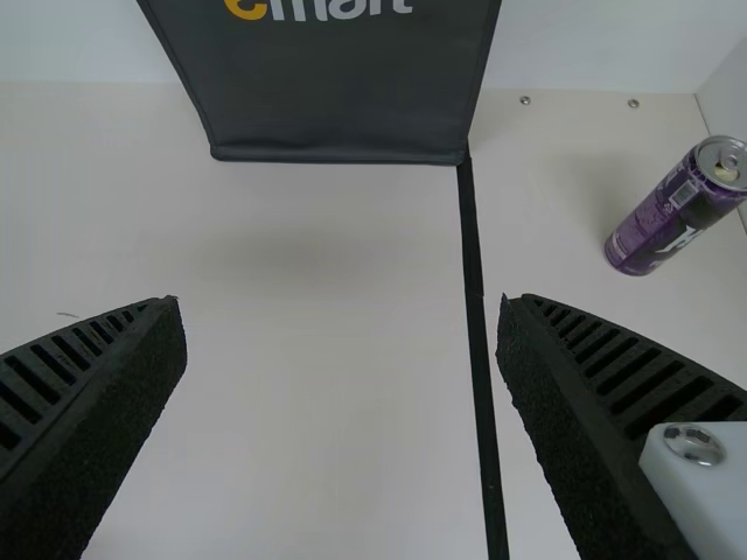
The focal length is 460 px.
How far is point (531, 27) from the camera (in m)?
0.523
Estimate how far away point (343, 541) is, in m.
0.375
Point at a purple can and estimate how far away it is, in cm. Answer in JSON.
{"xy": [706, 186], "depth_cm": 35.3}
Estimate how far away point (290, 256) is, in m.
0.487
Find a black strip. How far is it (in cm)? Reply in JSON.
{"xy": [496, 531], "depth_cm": 37.9}
